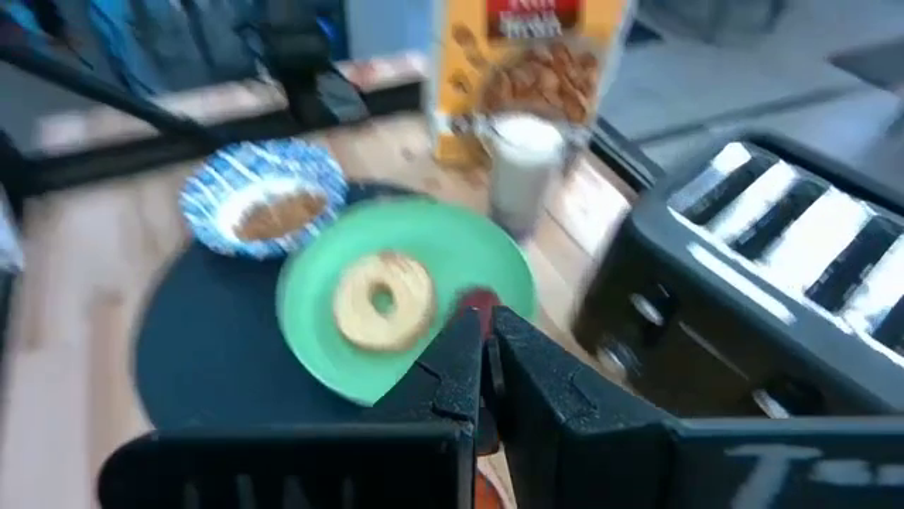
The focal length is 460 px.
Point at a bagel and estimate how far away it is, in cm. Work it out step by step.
Location: (387, 273)
Endpoints: (334, 301), (434, 301)
Apparent size = 434 - 334 = 100 px
Real size ≈ 10.0 cm
Distance from the camera = focal length · real size / apparent size = 460 · 10.0 / 100 = 46.0 cm
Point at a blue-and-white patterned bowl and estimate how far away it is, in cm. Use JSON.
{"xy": [259, 170], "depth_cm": 58.2}
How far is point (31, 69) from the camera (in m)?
0.494
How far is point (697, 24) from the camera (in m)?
3.090
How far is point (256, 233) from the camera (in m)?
0.537
